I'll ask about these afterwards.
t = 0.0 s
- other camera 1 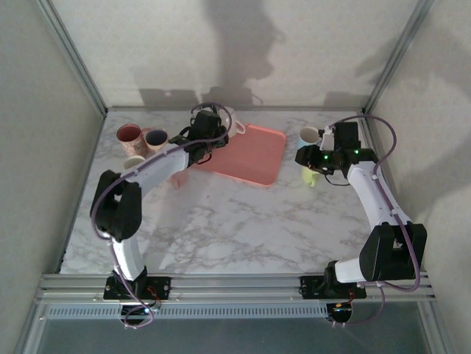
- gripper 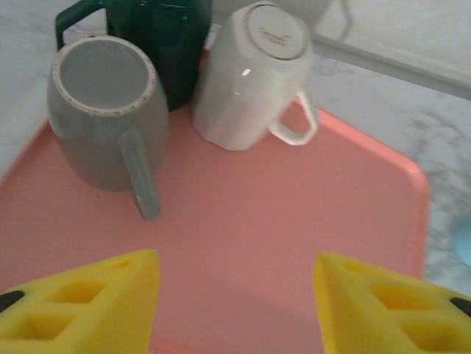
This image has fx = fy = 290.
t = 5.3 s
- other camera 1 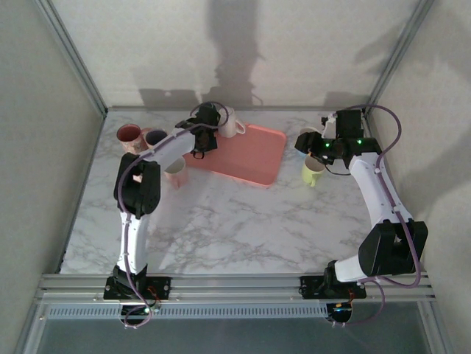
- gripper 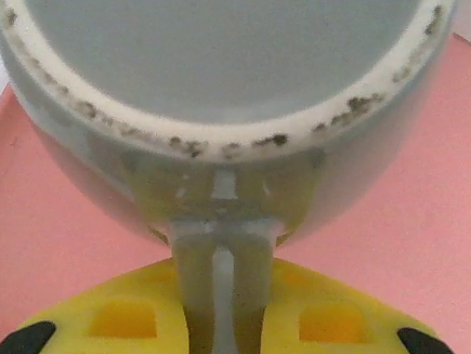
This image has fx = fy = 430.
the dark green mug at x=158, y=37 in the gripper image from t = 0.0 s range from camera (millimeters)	194
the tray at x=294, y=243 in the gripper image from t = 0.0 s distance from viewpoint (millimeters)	273
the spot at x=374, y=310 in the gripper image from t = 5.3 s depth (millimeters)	71
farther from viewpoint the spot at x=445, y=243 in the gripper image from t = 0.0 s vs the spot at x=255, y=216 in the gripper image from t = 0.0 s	spot at x=445, y=243 in the gripper image from t = 0.0 s
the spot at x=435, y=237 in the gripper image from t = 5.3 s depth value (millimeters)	164
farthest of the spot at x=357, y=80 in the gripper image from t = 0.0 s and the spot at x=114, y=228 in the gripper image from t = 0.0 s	spot at x=357, y=80 in the gripper image from t = 0.0 s
